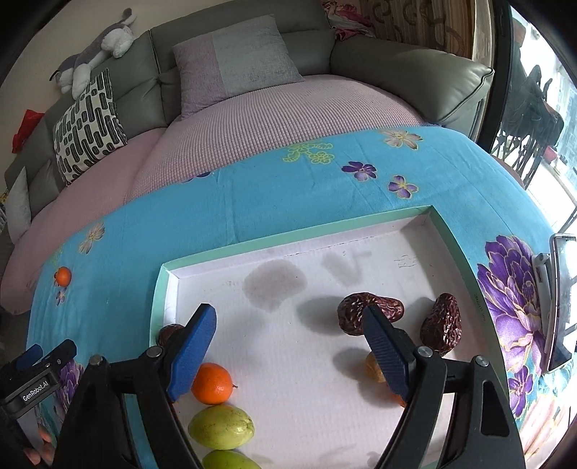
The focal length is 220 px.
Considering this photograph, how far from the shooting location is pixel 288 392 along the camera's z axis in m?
0.152

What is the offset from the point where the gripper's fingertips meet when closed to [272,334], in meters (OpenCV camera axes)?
(-0.014, 0.039, 0.053)

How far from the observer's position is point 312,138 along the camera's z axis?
38.4 centimetres

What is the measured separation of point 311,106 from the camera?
427 millimetres

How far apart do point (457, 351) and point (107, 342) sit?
0.390 m

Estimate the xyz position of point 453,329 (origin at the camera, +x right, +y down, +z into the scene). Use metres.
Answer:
(0.126, 0.062, 0.125)

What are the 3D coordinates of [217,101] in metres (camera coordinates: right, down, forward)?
(-0.223, -0.468, 0.568)

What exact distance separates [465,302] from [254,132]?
44.5 centimetres

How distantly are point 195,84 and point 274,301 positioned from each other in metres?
0.722

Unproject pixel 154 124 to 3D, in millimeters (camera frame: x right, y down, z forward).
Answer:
(-563, -527, 707)

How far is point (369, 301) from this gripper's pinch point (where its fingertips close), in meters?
0.066

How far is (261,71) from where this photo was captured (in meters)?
0.527

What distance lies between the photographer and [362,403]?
13.6 centimetres

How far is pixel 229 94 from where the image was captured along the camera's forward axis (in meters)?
0.557

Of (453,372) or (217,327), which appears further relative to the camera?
(217,327)

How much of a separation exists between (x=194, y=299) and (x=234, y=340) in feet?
0.210

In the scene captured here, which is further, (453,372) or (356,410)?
(356,410)

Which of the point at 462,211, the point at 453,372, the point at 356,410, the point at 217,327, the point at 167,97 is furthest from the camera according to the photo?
the point at 167,97

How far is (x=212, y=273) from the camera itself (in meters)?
0.227

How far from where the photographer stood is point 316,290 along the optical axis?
19.9 centimetres

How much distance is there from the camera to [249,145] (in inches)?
15.29

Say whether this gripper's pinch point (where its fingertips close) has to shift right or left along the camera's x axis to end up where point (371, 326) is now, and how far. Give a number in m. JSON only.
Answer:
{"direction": "right", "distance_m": 0.040}

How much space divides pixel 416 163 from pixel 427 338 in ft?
0.860

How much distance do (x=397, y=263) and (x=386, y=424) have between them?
150 millimetres

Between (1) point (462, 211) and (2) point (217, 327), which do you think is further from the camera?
(1) point (462, 211)

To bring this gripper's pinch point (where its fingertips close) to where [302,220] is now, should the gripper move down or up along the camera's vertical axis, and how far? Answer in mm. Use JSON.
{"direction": "up", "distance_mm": 68}

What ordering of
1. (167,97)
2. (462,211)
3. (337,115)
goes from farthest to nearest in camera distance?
(167,97)
(337,115)
(462,211)
